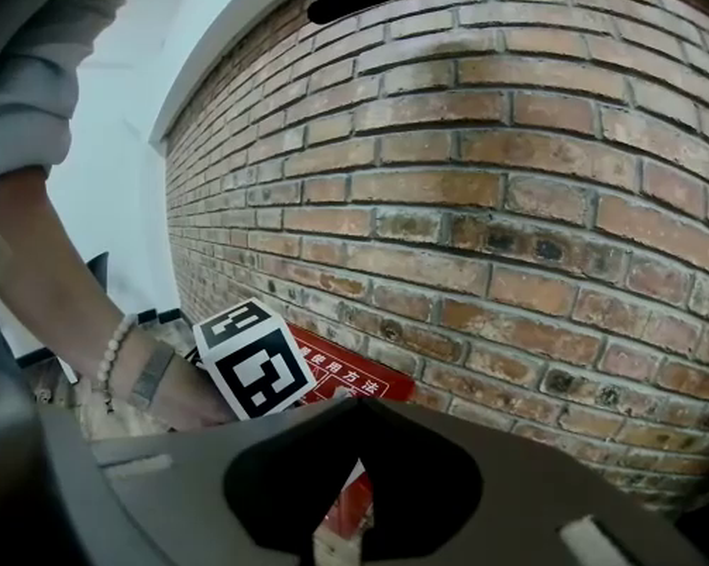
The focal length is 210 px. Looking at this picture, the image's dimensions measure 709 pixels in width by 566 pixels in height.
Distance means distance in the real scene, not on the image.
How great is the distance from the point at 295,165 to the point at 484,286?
1.409 ft

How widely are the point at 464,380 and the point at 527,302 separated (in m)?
0.162

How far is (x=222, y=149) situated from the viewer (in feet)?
2.013

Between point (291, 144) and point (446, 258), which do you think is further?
point (291, 144)

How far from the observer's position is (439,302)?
0.306m

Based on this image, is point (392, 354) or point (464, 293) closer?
point (464, 293)

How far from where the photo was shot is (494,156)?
0.221m

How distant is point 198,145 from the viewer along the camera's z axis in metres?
0.751

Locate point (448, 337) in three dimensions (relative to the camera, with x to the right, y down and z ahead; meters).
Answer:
(0.147, 0.084, 0.306)

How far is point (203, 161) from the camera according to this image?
72.3cm

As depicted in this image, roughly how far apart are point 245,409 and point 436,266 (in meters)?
0.285

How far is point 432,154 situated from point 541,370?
0.348m

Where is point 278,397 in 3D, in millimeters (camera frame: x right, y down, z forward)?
(-57, 84, 140)

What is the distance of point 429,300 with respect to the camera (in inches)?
12.41

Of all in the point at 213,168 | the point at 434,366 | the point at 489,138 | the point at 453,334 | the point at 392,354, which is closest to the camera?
the point at 489,138

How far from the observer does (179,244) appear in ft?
3.760

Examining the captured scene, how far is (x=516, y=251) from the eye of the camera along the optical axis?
0.230 metres

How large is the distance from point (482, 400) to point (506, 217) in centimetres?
28.4

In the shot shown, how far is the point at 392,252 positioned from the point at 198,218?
0.957 metres

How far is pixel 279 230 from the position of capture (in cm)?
49.8

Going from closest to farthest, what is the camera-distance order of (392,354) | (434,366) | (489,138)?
1. (489,138)
2. (434,366)
3. (392,354)

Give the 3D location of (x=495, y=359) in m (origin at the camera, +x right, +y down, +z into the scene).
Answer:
(0.209, 0.112, 0.267)

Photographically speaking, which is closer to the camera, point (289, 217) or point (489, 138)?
point (489, 138)
